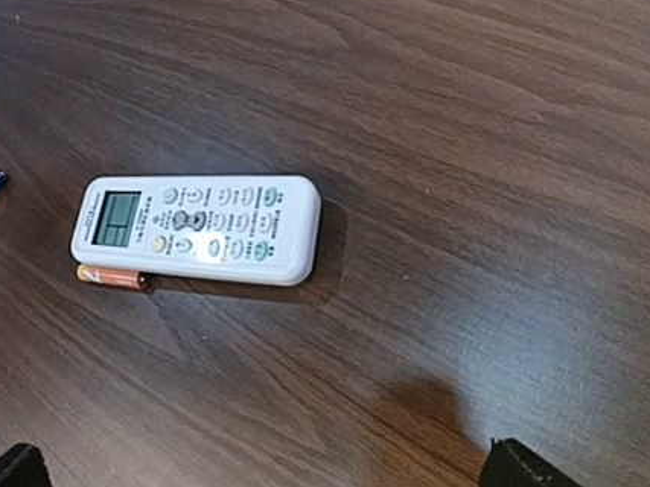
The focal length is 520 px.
Operator: To turn away from the remote, should the wrist camera pan right or left?
Robot: right
Operator: Would the horizontal pixel coordinate of the centre be larger than that of the remote?
Robot: yes
